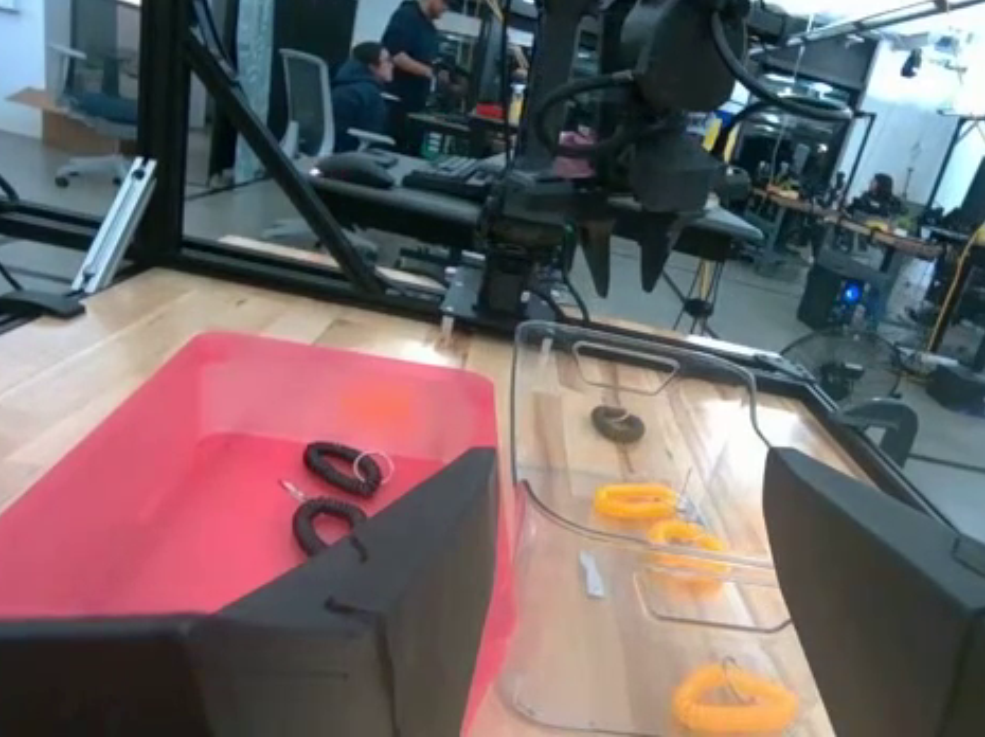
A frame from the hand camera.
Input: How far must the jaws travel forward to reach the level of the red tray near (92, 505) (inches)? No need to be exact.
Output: I'd say 6in.
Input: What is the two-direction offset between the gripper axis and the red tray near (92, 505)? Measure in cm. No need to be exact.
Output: It's 23cm left and 11cm down.
